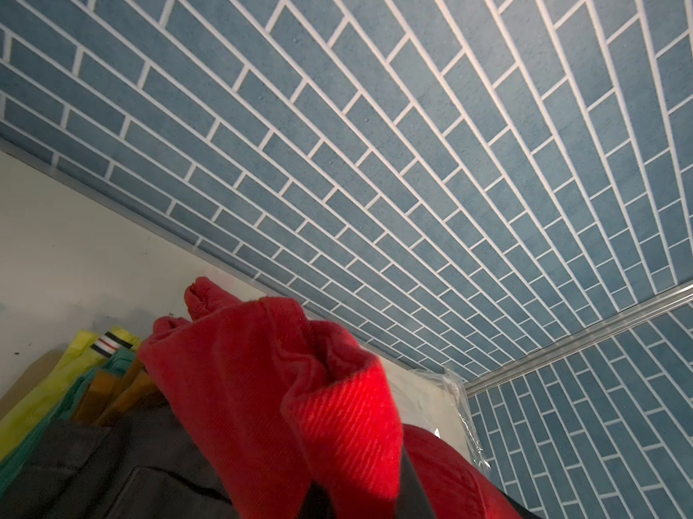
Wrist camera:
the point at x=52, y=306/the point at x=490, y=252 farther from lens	point at x=490, y=252
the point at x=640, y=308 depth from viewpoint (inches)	27.2
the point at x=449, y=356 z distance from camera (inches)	33.0
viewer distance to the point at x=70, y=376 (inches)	11.5
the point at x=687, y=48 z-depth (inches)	14.5
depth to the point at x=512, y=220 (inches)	21.3
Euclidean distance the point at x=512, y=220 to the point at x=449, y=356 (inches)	17.9
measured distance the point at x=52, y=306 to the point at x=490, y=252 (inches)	27.2
